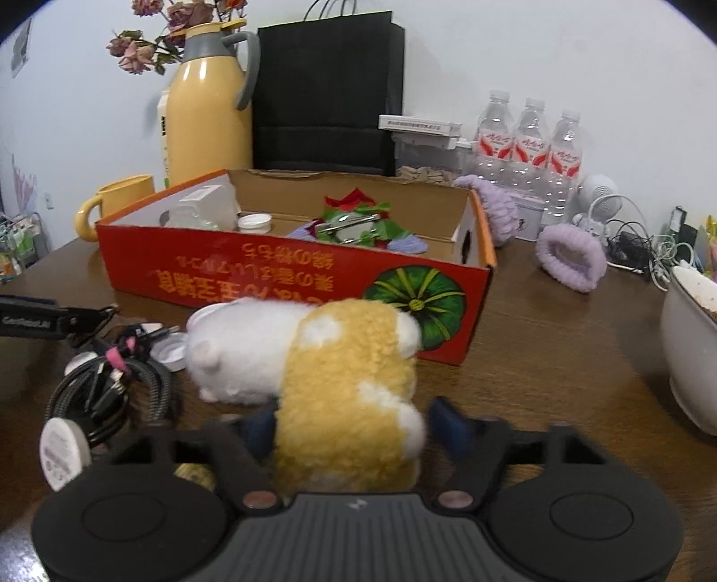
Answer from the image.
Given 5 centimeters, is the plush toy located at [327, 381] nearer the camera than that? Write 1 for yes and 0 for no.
0
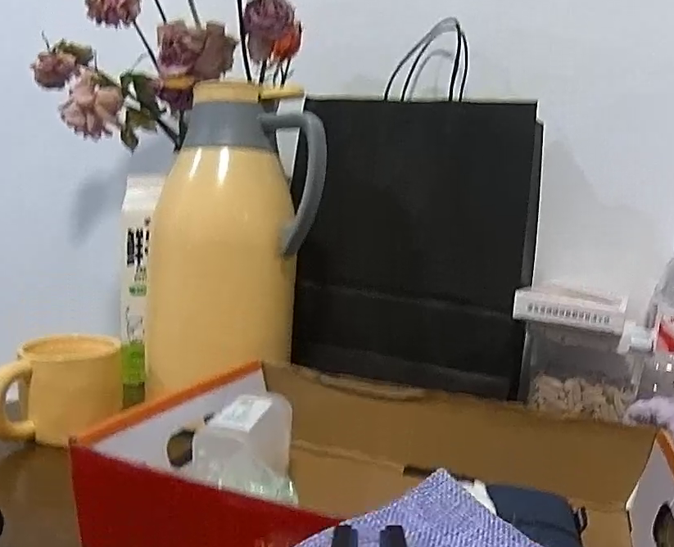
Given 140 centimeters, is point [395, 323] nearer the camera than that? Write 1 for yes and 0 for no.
1
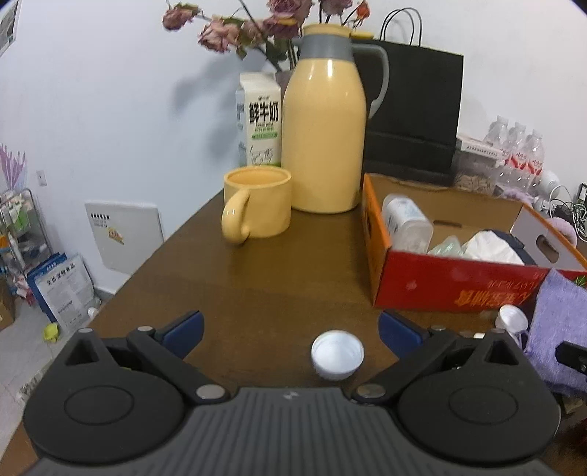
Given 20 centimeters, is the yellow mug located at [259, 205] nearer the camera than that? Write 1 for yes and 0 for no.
0
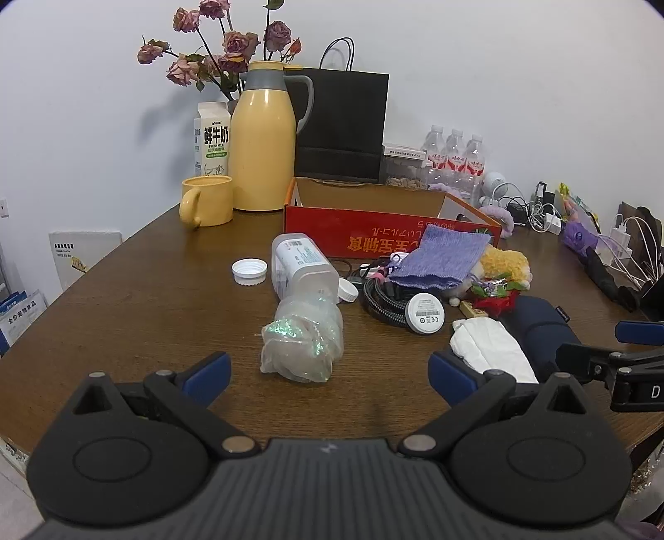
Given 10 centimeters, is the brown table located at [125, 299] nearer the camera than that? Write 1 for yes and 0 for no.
0
